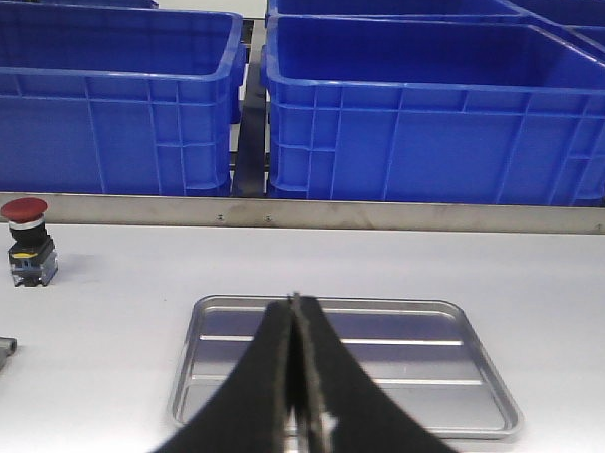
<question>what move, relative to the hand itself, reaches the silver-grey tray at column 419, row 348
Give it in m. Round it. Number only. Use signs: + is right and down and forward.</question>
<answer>0.11, 0.18, 0.24</answer>
